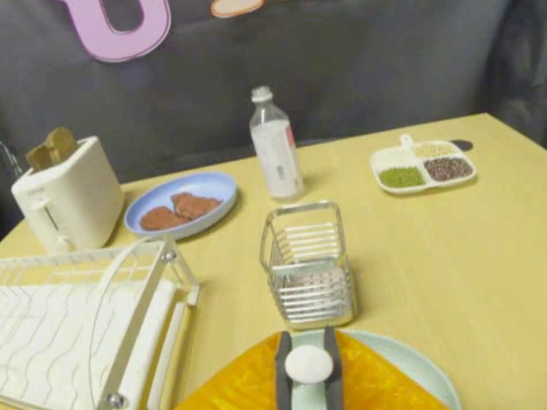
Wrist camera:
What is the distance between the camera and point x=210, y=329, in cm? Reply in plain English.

From where the picture was taken, point x=210, y=329 is about 41 cm away.

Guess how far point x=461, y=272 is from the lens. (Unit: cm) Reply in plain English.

In camera coordinates, point x=461, y=272 has a depth of 38 cm.

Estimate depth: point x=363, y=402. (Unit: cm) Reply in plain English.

Point x=363, y=402 lies at roughly 9 cm from the camera.

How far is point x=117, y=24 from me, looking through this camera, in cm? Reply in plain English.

The camera sees point x=117, y=24 at a depth of 77 cm.

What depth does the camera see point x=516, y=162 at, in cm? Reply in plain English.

The camera sees point x=516, y=162 at a depth of 54 cm.

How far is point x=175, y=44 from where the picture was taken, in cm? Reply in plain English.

From the look of it, point x=175, y=44 is 80 cm from the camera.

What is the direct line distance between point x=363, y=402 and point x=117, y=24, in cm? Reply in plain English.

The actual distance between point x=363, y=402 and point x=117, y=24 is close to 98 cm.

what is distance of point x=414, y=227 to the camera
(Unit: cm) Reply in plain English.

From the lens, point x=414, y=227 is about 48 cm away.

